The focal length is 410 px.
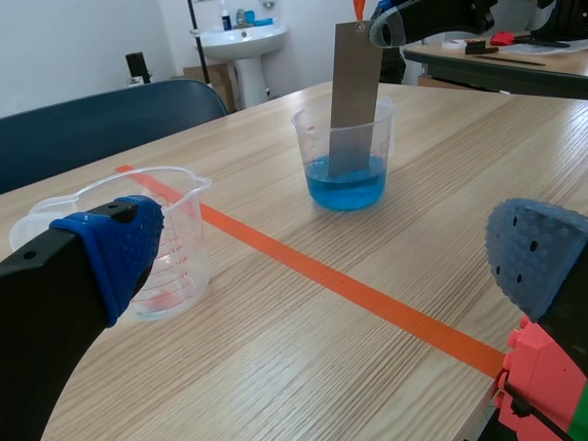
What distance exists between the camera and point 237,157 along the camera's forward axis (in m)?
0.55

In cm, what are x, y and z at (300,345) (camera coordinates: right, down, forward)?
(0.4, 7.8, 25.1)

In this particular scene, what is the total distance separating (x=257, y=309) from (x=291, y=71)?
8.201 feet

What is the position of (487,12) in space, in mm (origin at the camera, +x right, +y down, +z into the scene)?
(141, -151, 294)

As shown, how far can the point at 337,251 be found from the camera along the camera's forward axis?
0.34 meters

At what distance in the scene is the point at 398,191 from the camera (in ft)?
1.36

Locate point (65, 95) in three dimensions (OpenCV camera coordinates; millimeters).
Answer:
(-1243, -682, 2155)

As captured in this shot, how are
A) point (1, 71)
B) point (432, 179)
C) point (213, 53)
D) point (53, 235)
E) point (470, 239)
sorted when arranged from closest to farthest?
point (53, 235), point (470, 239), point (432, 179), point (1, 71), point (213, 53)

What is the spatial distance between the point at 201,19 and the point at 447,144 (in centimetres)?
237.2

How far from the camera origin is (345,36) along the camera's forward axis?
334 millimetres

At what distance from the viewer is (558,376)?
18.2 centimetres

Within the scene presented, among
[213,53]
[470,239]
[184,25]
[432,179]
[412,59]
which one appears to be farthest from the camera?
[184,25]

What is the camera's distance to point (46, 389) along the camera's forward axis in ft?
0.23

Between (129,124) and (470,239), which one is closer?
(470,239)

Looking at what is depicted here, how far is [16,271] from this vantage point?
0.206 ft

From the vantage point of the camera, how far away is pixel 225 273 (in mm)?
326

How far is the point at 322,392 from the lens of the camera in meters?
0.22

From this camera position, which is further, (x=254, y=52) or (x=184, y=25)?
(x=184, y=25)

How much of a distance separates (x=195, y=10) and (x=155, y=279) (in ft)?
8.49

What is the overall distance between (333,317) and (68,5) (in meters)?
2.46

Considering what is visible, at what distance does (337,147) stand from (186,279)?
16.9 cm

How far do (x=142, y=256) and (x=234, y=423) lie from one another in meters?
0.15

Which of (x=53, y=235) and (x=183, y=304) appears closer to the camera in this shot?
(x=53, y=235)
